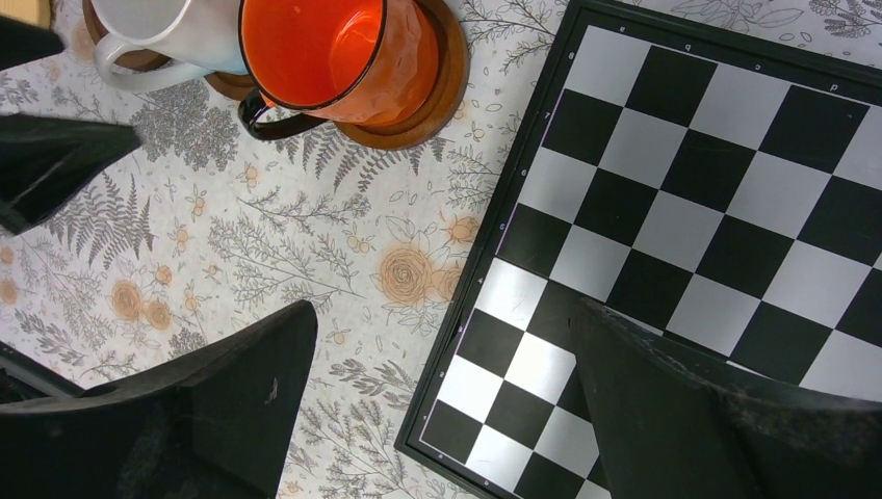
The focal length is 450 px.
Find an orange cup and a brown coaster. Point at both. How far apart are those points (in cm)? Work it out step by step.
Orange cup: at (338, 54), depth ≈ 30.4 cm
Brown coaster: at (403, 135), depth ≈ 30.4 cm
Difference in the image plane ≈ 7.1 cm
Depth difference = 30.4 - 30.4 = 0.0 cm
Straight-line distance = √(difference in the image plane² + depth difference²) = √(7.1² + 0.0²) = 7.1 cm
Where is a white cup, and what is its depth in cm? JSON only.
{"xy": [185, 28], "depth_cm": 25.2}
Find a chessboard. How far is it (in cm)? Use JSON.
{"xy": [688, 203], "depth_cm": 24.5}
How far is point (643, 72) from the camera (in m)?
0.24
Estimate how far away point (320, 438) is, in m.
0.37
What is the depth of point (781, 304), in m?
0.24
